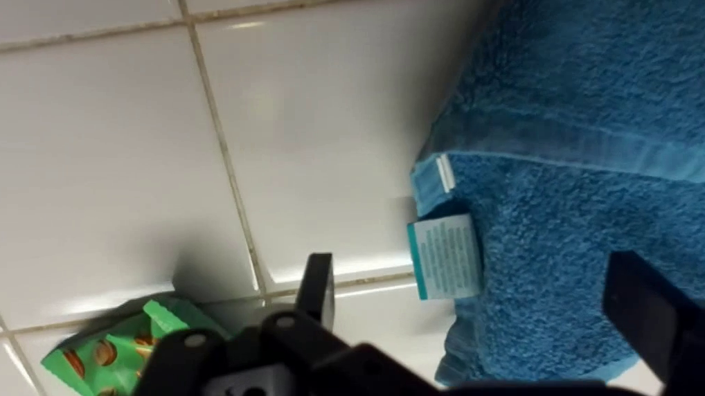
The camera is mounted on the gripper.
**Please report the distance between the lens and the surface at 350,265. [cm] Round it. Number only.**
21

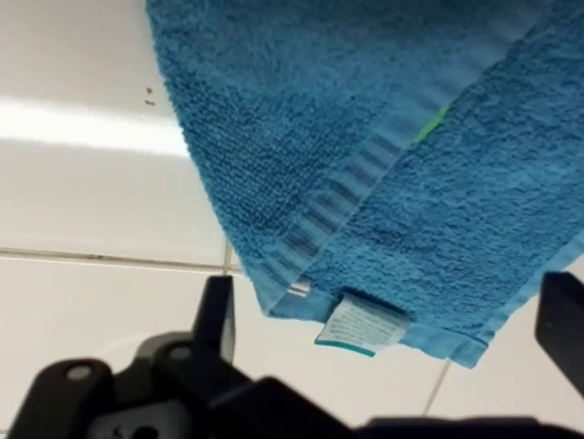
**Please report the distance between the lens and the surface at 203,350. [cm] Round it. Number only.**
12

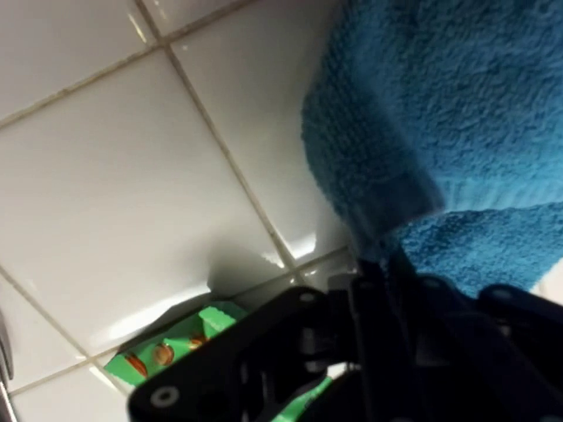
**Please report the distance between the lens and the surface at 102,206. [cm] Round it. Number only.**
18

